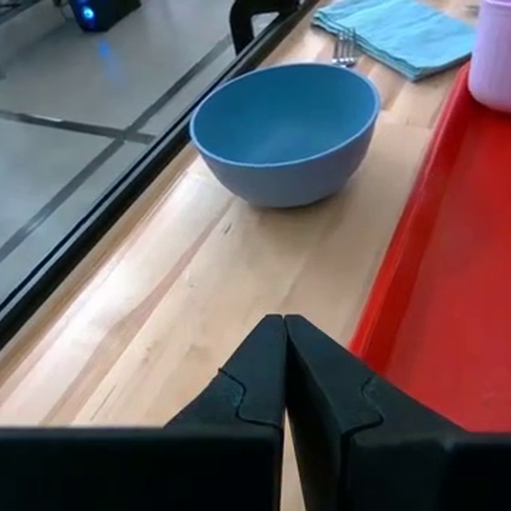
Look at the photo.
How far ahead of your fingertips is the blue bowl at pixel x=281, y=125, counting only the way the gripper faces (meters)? 0.358 meters
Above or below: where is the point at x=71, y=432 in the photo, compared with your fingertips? Below
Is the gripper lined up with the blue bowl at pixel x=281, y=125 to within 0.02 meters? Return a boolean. False
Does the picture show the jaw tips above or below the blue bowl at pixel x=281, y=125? Below
